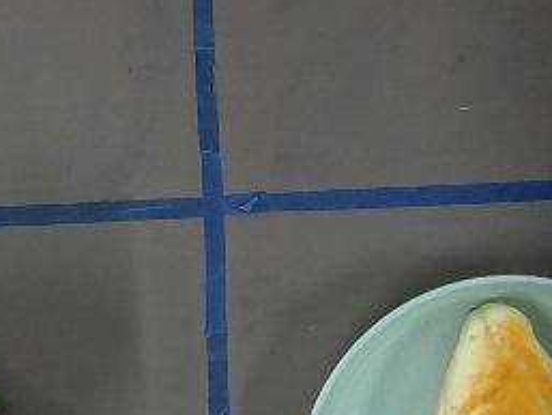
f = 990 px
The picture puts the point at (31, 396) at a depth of 48.3 cm.
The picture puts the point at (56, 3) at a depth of 46.2 cm.
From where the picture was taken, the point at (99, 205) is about 47.7 cm away.
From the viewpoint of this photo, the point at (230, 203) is 48.6 cm away.
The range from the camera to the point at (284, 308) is 49.7 cm.
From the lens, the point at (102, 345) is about 48.5 cm away.
